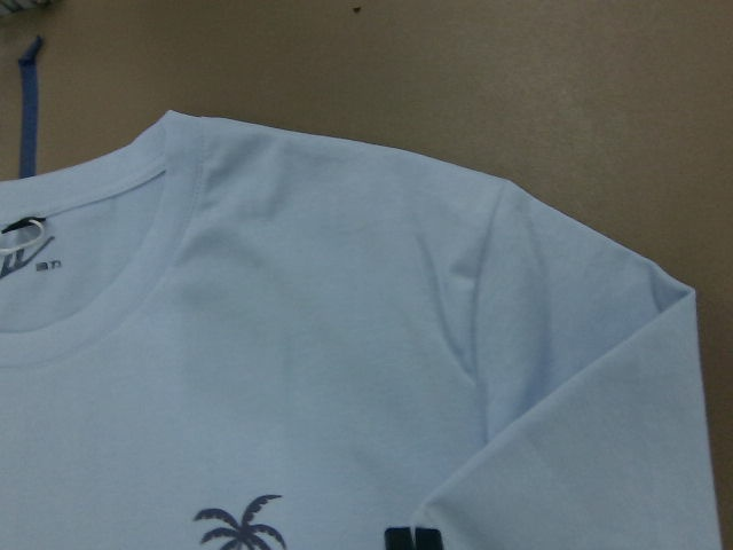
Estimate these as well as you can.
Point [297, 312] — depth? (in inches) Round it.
9 in.
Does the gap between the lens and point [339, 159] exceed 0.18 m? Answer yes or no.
Yes.
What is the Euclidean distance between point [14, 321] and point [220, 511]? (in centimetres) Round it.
14 cm.
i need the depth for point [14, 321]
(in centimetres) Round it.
26 cm.
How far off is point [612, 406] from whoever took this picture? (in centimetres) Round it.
19 cm.
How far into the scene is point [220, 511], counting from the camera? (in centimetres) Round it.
22 cm.
